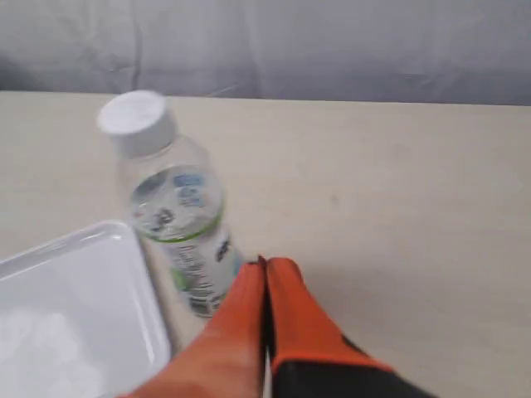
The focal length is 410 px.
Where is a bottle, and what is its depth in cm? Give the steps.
Position in the image: (170, 186)
Endpoints: (131, 221), (219, 181)
Span in pixels = √((219 - 131)² + (221 - 181)²) = 97 px
Physical span ≈ 6.4 cm
Distance from the camera = focal length · physical span / span in pixels = 410 · 6.4 / 97 = 27.1 cm
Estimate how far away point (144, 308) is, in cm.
39.2
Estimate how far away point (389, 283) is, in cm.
39.0
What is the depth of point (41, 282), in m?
0.426
